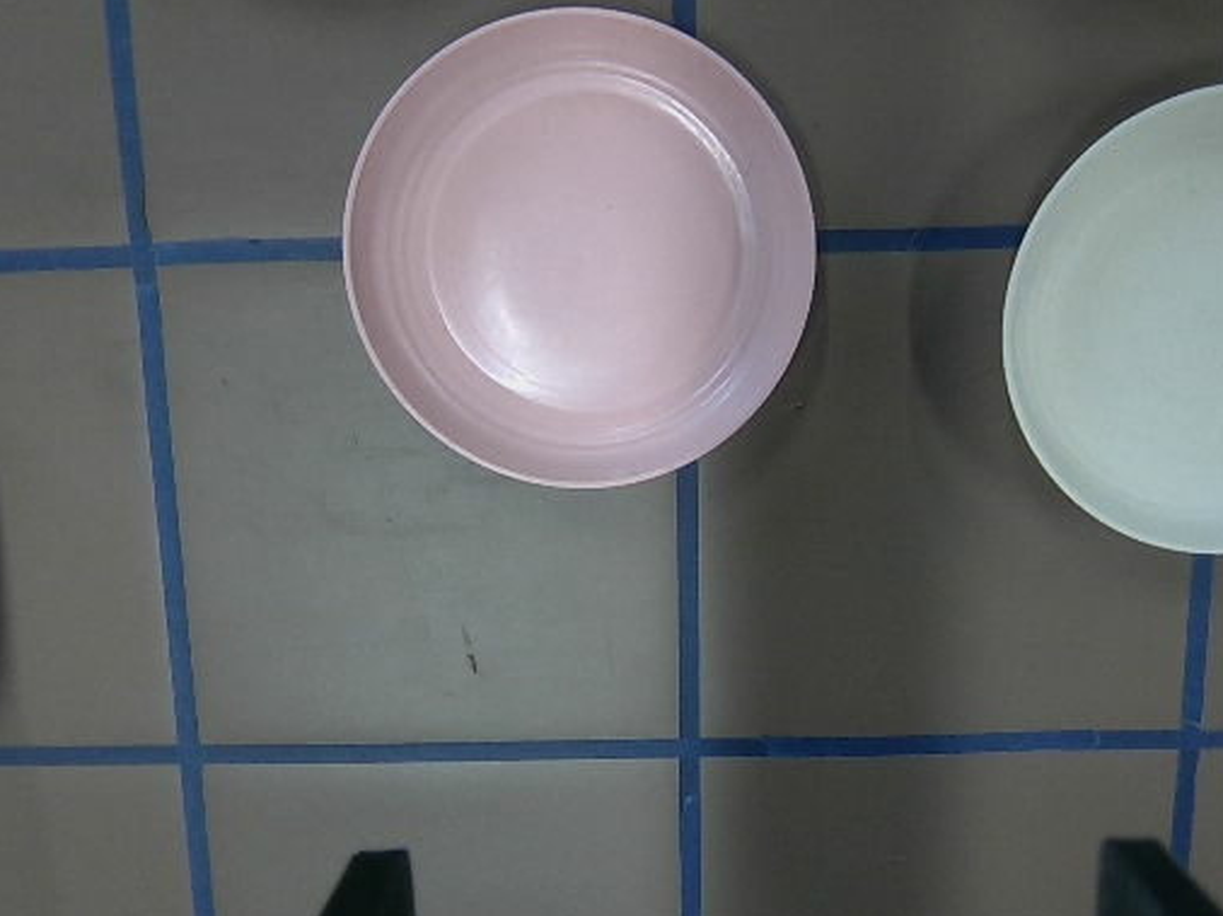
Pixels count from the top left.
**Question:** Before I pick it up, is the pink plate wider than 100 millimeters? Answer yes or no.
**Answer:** yes

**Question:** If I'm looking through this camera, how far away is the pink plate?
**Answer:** 501 millimeters

